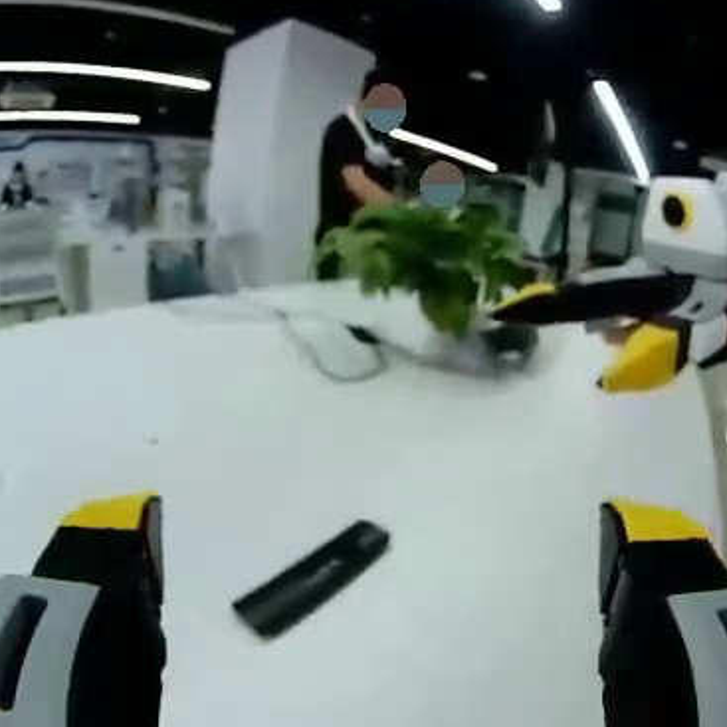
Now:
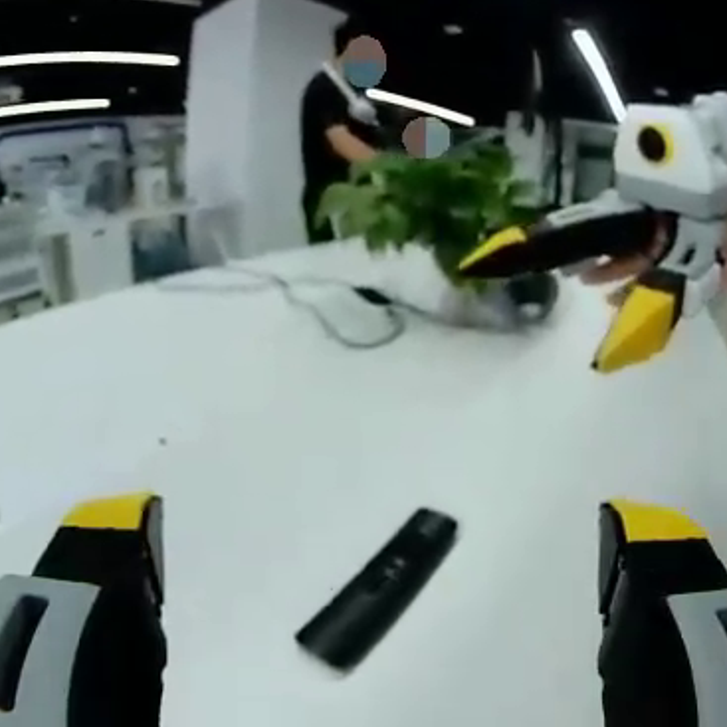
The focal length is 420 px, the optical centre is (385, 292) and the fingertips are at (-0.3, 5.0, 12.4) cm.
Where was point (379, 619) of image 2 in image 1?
[308, 602]
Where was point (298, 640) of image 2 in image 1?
[234, 608]
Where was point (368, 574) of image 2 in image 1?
[304, 567]
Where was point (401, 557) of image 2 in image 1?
[336, 558]
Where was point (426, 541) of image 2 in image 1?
[360, 548]
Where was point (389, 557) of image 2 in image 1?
[325, 557]
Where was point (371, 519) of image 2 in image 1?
[319, 525]
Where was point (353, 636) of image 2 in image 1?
[286, 613]
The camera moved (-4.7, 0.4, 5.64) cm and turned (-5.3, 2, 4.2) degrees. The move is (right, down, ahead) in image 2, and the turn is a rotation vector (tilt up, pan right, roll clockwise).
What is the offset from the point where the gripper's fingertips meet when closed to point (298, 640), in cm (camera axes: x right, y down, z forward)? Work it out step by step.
In image 1: (234, 608)
Lens distortion: noticeable, but triangulation still works here
Corrected for the turn = (234, 608) rotated by (5.3, -2, -4.2) degrees = (248, 564)
Shift in y = 564 - 640 = -76 px
Pixels from centre = 564 - 292 = 272 px
Depth = (focal length * move down - pixels from centre * move ahead) / shift = (420 * 0.4 - 272 * 5.64) / (-76) = (168 - 1534.08) / (-76) = -1366.08 / (-76) = 18.0 cm
Right of the camera: about -5.1 cm
Down from the camera: about 20.5 cm
Offset = (right, down, depth) - fingertips = (-5.1, 20.5, 18.0) - (-0.3, 5.0, 12.4) = (-4.8, 15.5, 5.6) cm
Between the fingers? no
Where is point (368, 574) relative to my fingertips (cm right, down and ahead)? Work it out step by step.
In image 1: (304, 567)
Lens distortion: too large to triangulate
Depth: about 23.8 cm
Right of the camera: about -1.1 cm
Down from the camera: about 19.1 cm
Offset = (right, down, depth) - fingertips = (-1.1, 19.1, 23.8) - (-0.3, 5.0, 12.4) = (-0.8, 14.1, 11.4) cm
Between the fingers? no
